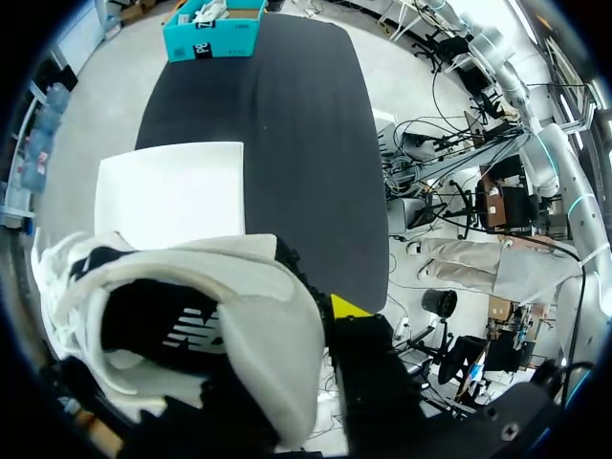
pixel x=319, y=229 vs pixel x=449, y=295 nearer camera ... pixel x=319, y=229
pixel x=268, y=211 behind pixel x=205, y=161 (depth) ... 6.8 in
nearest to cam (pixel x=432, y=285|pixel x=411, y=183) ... pixel x=411, y=183
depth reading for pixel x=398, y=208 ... 46.7 in
